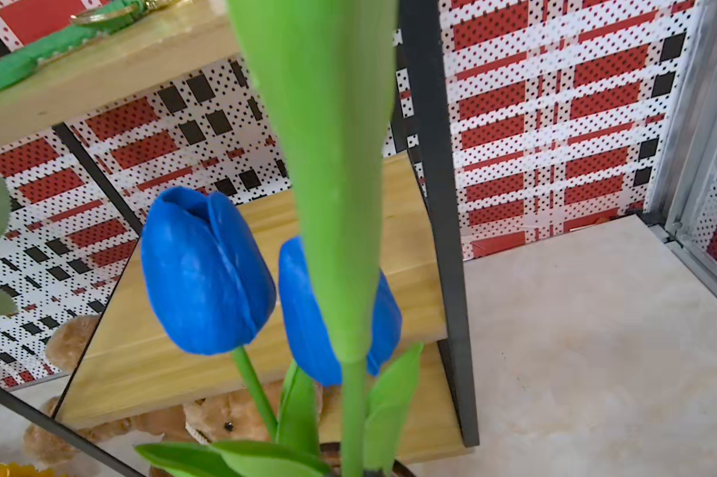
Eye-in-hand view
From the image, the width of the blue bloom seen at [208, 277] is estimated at 33 mm.
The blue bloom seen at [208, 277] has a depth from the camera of 104 mm.
